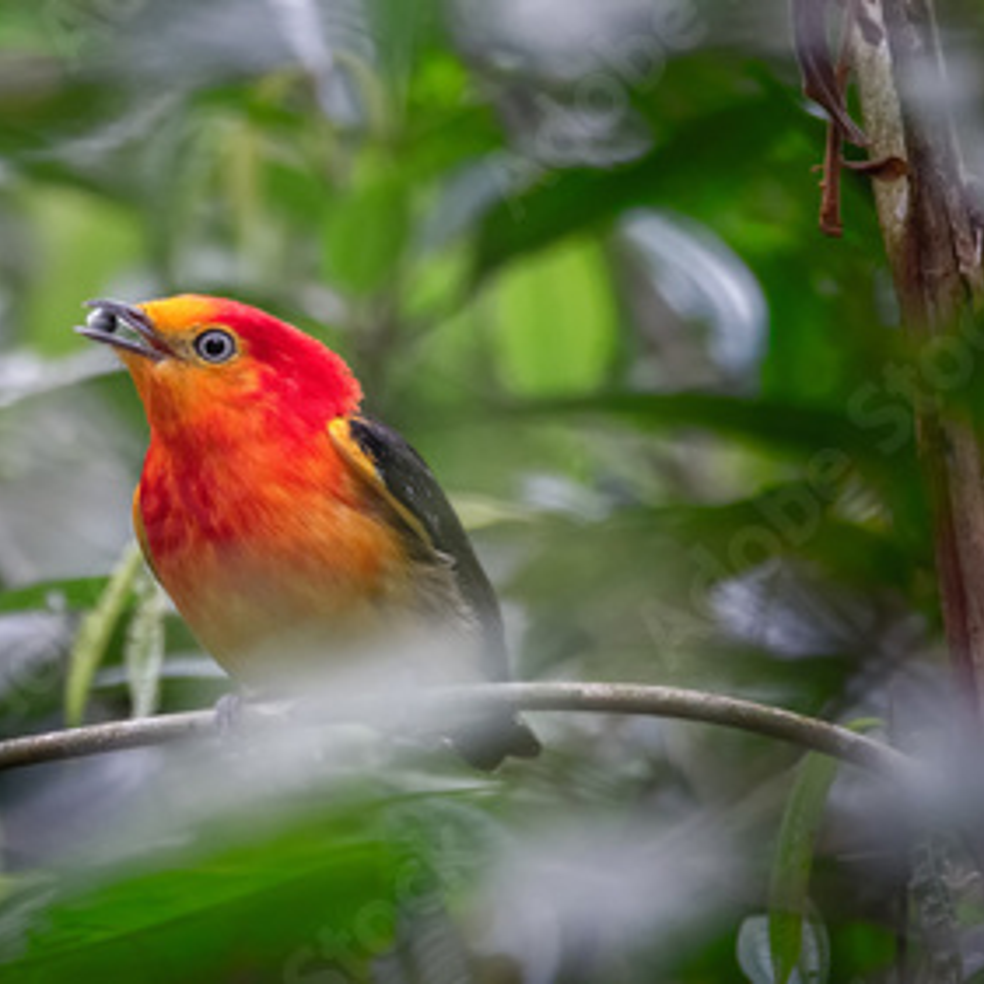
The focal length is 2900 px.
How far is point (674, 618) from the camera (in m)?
0.529
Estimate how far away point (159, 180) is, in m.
0.637
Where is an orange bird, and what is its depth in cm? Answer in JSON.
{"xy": [299, 516], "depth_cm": 50.7}
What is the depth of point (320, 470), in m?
0.509
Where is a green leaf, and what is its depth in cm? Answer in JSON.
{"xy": [197, 912], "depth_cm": 39.7}
